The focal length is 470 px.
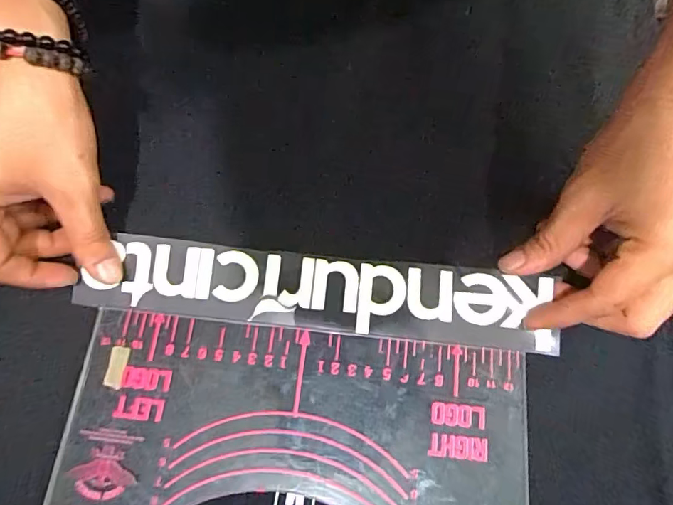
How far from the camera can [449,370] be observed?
272 mm

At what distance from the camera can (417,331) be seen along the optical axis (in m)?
0.28

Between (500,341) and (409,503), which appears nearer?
(409,503)

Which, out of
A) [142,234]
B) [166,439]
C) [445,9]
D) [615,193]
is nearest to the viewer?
[615,193]

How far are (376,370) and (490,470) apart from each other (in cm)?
8.0

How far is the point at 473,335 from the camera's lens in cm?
28.1

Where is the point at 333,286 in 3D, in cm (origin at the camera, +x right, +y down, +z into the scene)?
(-0.2, 2.1, 29.2)

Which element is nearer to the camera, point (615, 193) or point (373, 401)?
point (615, 193)

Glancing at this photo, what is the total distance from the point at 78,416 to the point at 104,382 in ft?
0.08

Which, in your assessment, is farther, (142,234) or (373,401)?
(142,234)

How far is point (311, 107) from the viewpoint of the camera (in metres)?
0.34

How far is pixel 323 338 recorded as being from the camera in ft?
0.92

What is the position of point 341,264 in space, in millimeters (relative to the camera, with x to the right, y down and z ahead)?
(3, 7, 296)

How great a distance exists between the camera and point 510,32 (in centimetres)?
35.4

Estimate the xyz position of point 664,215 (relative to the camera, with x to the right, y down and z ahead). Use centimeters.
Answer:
(15.3, -1.7, 21.9)

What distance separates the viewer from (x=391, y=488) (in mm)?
253

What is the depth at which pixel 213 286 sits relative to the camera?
0.965ft

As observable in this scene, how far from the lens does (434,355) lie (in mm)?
276

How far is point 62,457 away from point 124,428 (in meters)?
0.04

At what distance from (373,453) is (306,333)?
77mm

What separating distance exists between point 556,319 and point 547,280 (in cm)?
2.7

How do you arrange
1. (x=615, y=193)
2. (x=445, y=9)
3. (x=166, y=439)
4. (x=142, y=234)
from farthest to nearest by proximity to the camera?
(x=445, y=9) > (x=142, y=234) > (x=166, y=439) > (x=615, y=193)

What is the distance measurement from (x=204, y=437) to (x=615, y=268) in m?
0.23
